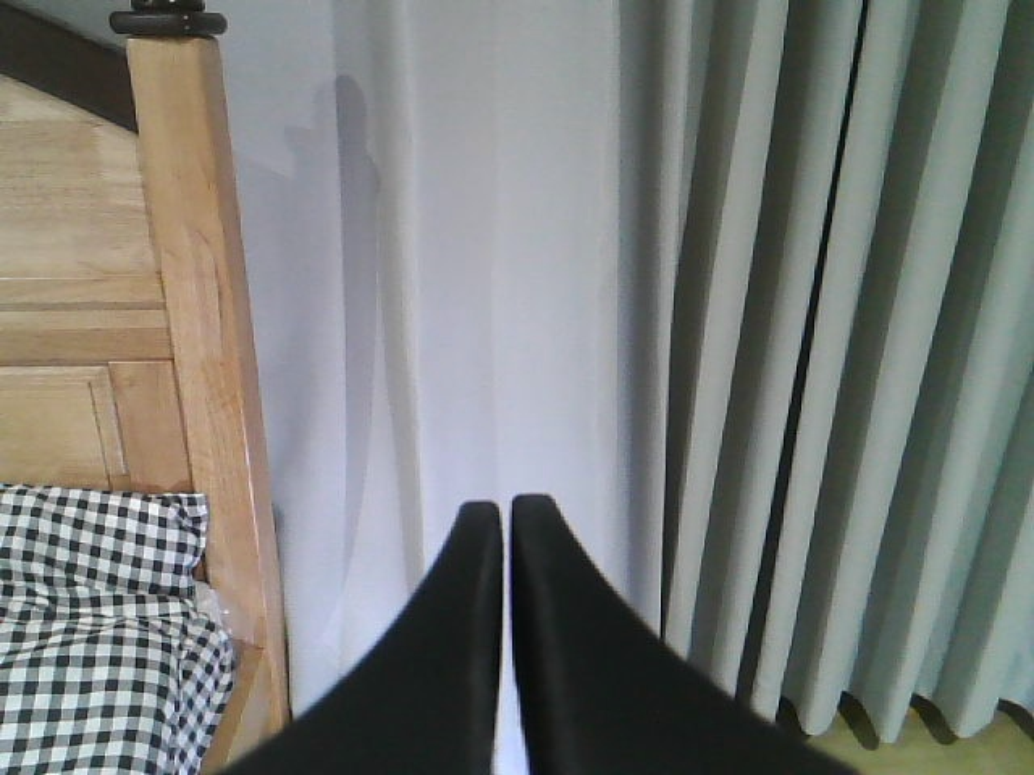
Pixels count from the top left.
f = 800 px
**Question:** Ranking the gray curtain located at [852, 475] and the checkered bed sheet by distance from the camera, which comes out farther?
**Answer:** gray curtain

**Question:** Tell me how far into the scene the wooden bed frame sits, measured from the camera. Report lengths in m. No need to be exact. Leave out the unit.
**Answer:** 0.78

